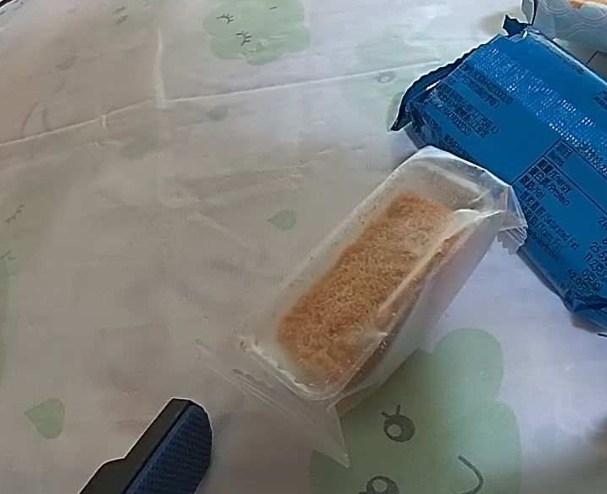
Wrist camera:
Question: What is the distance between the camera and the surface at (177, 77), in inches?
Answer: 8.0 in

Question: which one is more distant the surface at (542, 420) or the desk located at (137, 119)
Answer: the desk located at (137, 119)

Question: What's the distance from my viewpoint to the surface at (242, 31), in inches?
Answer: 8.4 in

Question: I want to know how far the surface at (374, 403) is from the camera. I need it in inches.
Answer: 4.5 in

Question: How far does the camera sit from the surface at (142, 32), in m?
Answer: 0.235 m

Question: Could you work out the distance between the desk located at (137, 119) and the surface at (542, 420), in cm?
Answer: 17.3 cm

